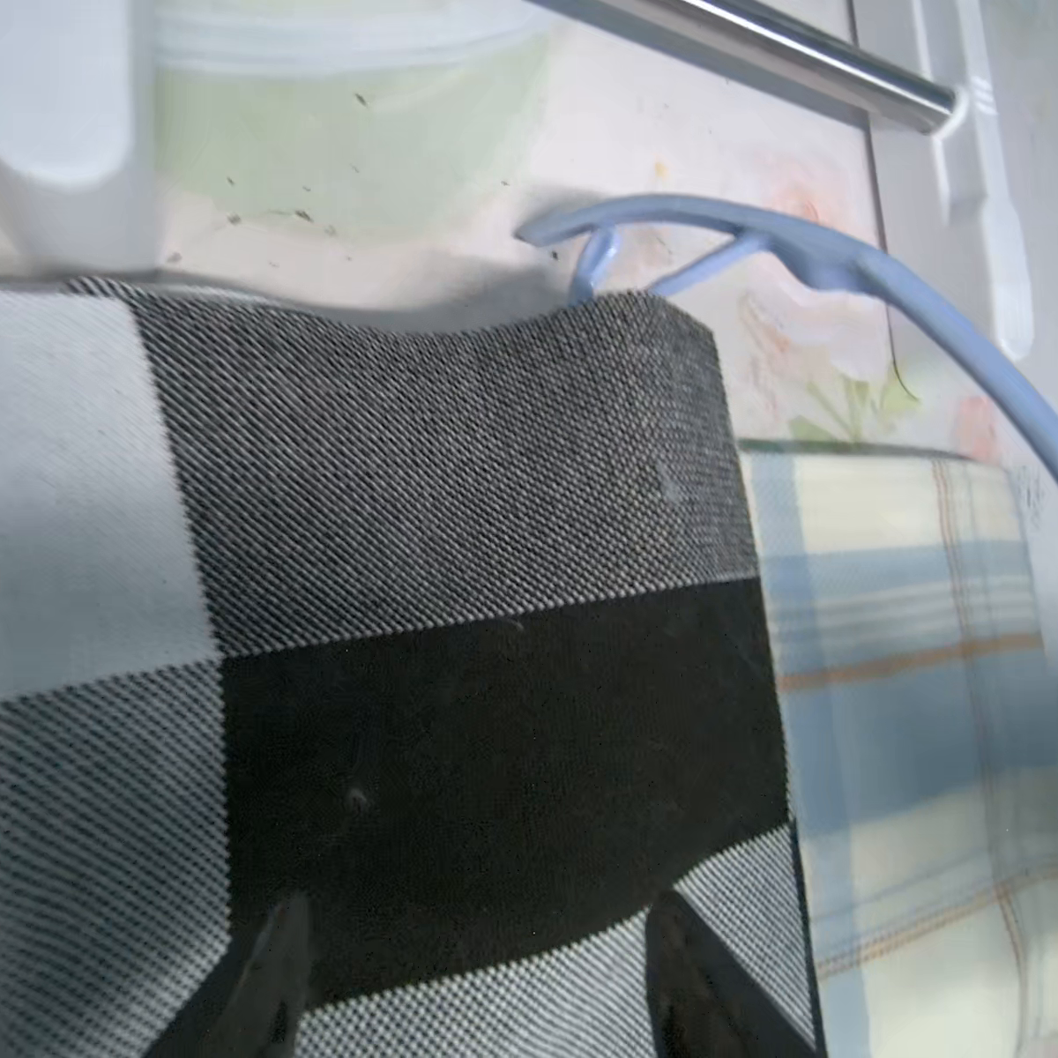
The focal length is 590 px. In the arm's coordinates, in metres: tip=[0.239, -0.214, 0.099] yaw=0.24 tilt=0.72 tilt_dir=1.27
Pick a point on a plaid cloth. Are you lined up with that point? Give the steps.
Plaid cloth: at (919, 692)
Going straight down, the gripper lands at: (393, 829)
Error right in the picture ~ 0.236 m
Error up in the picture ~ 0.021 m
Picture right, in the arm's axes = (cos(yaw), sin(yaw)) = (cos(0.24), sin(0.24)) = (0.971, 0.238)
Picture up, in the arm's axes = (-sin(yaw), cos(yaw)) = (-0.238, 0.971)
Move = error right * picture right + error up * picture up = 0.236 * (0.971, 0.238) + 0.021 * (-0.238, 0.971) = (0.224, 0.077) m
New position = tip + move = (0.239, -0.214) + (0.224, 0.077) = (0.463, -0.137) m
Distance to move = sqrt(0.224**2 + 0.077**2) = 0.237 m
Lined up (within 0.02 m)? 0.237 >= 0.02, so no
